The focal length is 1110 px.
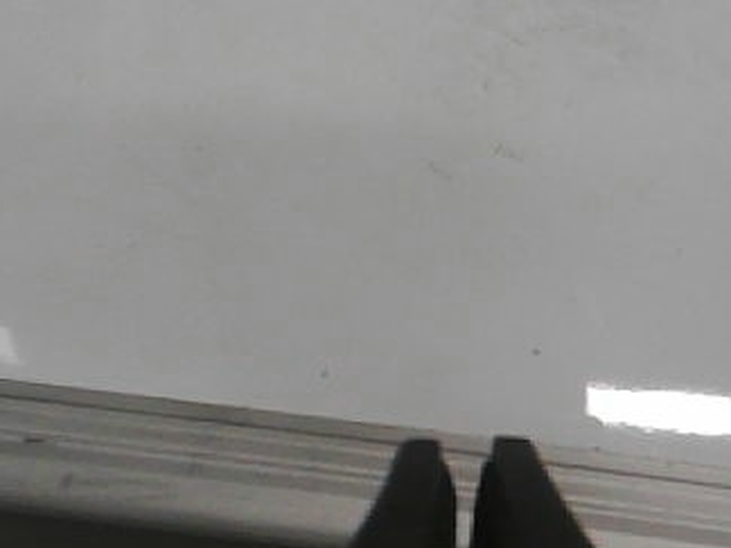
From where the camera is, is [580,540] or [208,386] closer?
[580,540]

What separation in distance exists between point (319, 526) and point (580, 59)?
0.088m

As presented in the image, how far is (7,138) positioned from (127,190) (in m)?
0.023

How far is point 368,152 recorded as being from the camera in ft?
0.615

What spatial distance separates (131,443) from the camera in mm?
191

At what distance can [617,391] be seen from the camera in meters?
0.181

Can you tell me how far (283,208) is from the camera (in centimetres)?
18.9

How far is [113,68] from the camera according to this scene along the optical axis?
19.4cm

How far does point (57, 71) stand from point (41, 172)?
0.058ft

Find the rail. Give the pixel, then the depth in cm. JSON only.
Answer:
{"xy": [86, 429], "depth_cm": 19.2}

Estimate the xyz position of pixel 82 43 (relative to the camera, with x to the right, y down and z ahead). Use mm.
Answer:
(-48, -40, 195)

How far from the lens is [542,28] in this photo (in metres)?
0.184

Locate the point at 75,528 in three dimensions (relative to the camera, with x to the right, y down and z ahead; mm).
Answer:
(-46, 40, 187)

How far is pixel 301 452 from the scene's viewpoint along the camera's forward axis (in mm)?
187

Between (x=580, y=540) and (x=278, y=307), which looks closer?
(x=580, y=540)

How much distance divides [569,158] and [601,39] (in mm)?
21

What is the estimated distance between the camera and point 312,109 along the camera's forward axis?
0.189m
